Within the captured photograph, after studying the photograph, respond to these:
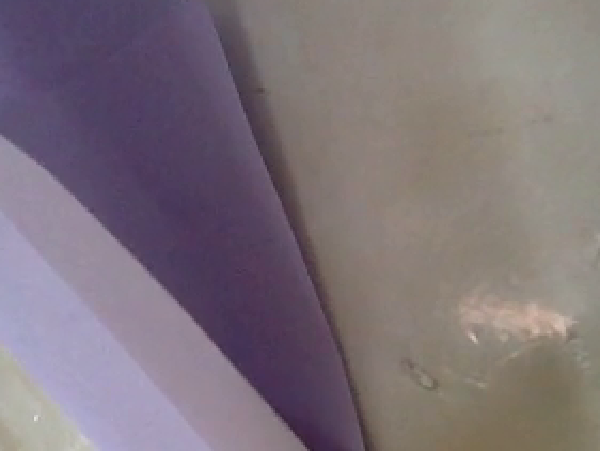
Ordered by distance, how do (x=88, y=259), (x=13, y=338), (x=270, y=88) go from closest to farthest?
(x=270, y=88), (x=88, y=259), (x=13, y=338)

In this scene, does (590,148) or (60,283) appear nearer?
(590,148)

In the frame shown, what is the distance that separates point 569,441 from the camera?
0.222ft

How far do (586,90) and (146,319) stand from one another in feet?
0.22

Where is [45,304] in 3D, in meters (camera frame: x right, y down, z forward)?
(-0.038, 0.012, 0.126)

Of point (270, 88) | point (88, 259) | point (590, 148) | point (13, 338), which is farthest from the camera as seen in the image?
point (13, 338)

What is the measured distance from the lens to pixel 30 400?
14.1cm

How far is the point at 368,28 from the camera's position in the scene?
0.07 m

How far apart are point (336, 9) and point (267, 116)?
1.4 centimetres

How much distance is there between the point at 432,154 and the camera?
0.231 feet

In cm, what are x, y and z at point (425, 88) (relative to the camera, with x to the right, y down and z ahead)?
(1.0, -1.1, 6.9)

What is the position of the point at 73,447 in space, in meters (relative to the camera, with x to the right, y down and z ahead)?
(-0.036, 0.036, 0.135)

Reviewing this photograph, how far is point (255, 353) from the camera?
9.4cm

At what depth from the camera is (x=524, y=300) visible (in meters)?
0.07

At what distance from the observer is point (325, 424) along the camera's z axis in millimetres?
88

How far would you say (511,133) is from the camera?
0.212 ft

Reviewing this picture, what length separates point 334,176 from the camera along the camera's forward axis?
0.260 ft

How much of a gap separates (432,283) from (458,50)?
0.02m

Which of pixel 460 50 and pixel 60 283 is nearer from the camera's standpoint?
pixel 460 50

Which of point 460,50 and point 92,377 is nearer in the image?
point 460,50

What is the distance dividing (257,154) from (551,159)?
33mm

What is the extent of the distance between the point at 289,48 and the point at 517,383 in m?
0.04
